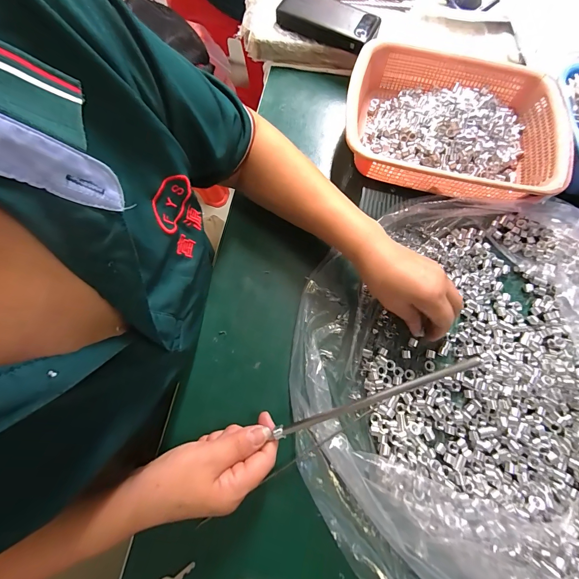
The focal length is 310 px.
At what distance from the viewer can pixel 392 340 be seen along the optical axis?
38.1cm

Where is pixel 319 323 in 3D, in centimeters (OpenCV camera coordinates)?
(3.8, 4.0, 38.2)

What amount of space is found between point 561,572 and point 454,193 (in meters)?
0.41

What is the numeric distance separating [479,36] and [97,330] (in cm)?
67.2

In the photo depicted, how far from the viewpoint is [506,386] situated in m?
0.35

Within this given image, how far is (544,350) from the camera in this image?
0.36 m

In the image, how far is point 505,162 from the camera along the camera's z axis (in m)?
0.42

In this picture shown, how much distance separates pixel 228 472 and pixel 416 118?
48.7 cm

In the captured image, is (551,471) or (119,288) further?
(551,471)

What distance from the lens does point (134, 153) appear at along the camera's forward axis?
207 millimetres

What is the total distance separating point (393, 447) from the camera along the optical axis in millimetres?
341

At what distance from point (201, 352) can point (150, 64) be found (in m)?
0.28

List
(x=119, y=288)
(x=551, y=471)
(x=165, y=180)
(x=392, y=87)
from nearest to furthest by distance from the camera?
(x=119, y=288) → (x=165, y=180) → (x=551, y=471) → (x=392, y=87)

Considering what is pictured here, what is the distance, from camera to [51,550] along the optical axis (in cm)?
27.7

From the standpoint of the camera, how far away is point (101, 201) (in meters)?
0.17

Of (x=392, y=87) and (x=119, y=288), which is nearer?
(x=119, y=288)

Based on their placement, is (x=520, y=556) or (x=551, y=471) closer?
(x=520, y=556)

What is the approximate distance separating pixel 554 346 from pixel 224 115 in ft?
1.51

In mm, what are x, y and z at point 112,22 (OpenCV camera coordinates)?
(-107, -163, 184)

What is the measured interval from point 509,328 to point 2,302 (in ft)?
1.54

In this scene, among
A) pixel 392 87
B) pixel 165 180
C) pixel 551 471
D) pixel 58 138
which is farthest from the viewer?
pixel 392 87

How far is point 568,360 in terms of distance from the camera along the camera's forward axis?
1.162 ft

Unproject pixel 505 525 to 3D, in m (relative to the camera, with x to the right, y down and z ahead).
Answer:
(0.216, 0.232, 0.311)
